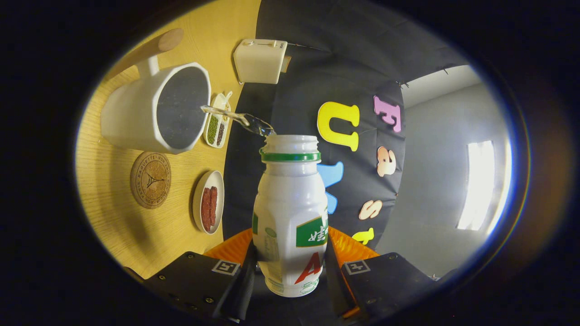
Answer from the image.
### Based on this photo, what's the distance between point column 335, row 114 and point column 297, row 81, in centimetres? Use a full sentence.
The actual distance between point column 335, row 114 and point column 297, row 81 is close to 32.3 centimetres.

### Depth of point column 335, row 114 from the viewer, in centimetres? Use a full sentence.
The distance from the camera to point column 335, row 114 is 79.1 centimetres.

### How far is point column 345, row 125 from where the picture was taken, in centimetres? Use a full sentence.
The range from the camera to point column 345, row 125 is 80.5 centimetres.

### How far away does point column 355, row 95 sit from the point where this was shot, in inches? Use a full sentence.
The distance from the camera to point column 355, row 95 is 32.0 inches.

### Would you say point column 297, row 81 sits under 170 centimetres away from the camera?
yes

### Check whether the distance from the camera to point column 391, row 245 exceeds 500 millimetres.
yes

